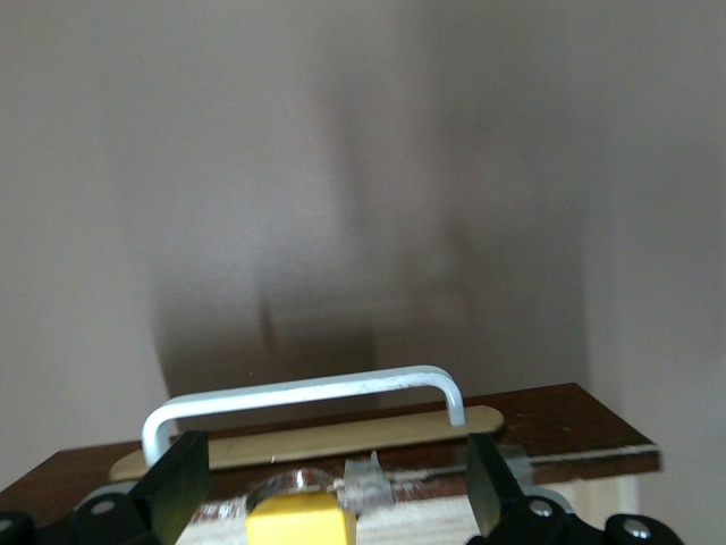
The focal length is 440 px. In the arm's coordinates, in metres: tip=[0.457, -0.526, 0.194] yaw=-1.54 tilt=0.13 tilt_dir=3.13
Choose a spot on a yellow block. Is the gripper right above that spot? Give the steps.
Yellow block: at (311, 517)
Going straight down, the gripper lands at: (355, 300)
Gap right in the image: about -0.018 m
Gap up in the image: about -0.063 m
Image right, in the arm's axes = (cos(yaw), sin(yaw)) = (cos(-1.54), sin(-1.54)) = (0.031, -1.000)
Image up, in the arm's axes = (-sin(yaw), cos(yaw)) = (1.000, 0.031)
Move = gap right * image right + gap up * image up = -0.018 * (0.031, -1.000) + (-0.063) * (1.000, 0.031) = (-0.064, 0.016) m
Target = tip + move = (0.457, -0.526) + (-0.064, 0.016) = (0.393, -0.510) m
Distance to move = sqrt((-0.064)^2 + 0.016^2) = 0.066 m
Lined up (within 0.02 m)? 0.066 >= 0.02, so no
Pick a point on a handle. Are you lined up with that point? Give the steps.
Handle: at (416, 375)
Going straight down, the gripper lands at: (355, 300)
Gap right in the image: about 0.036 m
Gap up in the image: about -0.002 m
Image right, in the arm's axes = (cos(yaw), sin(yaw)) = (cos(-1.54), sin(-1.54)) = (0.031, -1.000)
Image up, in the arm's axes = (-sin(yaw), cos(yaw)) = (1.000, 0.031)
Move = gap right * image right + gap up * image up = 0.036 * (0.031, -1.000) + (-0.002) * (1.000, 0.031) = (-0.001, -0.036) m
Target = tip + move = (0.457, -0.526) + (-0.001, -0.036) = (0.456, -0.562) m
Distance to move = sqrt((-0.001)^2 + (-0.036)^2) = 0.036 m
Lined up (within 0.02 m)? 0.036 >= 0.02, so no
